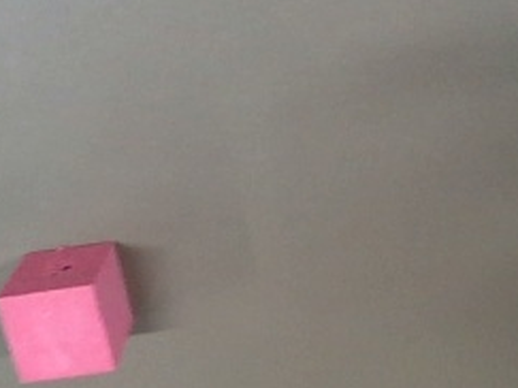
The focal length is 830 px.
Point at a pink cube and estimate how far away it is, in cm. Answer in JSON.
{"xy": [67, 316], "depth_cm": 48.7}
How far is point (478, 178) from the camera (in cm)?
52.1
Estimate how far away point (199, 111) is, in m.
0.510
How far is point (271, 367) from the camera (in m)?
0.563
